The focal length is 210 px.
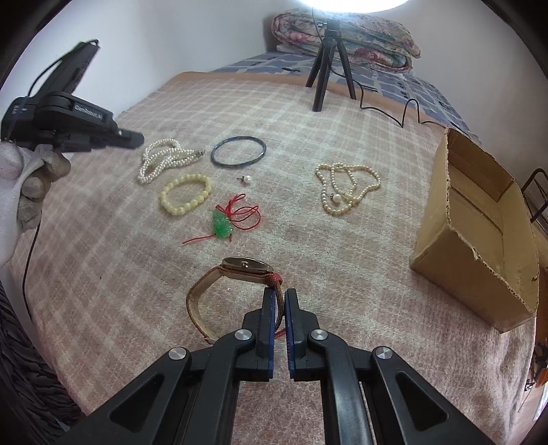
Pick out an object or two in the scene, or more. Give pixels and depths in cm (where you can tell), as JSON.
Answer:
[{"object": "dark bangle", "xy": [215, 154]}, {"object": "thin pearl necklace", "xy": [324, 195]}, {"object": "yellow bead bracelet", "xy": [164, 202]}, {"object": "gold-cased watch", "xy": [245, 267], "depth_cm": 11.7}, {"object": "open cardboard box", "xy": [480, 246]}, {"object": "multi-strand pearl necklace", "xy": [164, 159]}]

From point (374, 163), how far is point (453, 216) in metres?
0.126

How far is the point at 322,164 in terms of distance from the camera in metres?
0.231

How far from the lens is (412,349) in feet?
0.414

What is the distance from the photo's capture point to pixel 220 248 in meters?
0.176

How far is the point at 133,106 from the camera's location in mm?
389

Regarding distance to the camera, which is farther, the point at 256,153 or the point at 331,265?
the point at 256,153

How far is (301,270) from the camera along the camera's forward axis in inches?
6.53

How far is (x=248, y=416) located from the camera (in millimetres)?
108

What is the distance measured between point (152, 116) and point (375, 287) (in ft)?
1.571

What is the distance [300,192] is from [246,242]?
0.077 metres

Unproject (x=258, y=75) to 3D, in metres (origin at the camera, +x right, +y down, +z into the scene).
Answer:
(-0.046, -0.434, 0.441)

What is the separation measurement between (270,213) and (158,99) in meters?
0.482

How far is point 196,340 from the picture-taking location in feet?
0.447

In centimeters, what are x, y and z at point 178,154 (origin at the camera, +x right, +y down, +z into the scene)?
(-13.2, -11.4, 25.0)

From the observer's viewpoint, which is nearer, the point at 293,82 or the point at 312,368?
the point at 312,368

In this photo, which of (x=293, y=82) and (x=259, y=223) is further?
(x=293, y=82)

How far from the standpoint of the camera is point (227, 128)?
0.281m
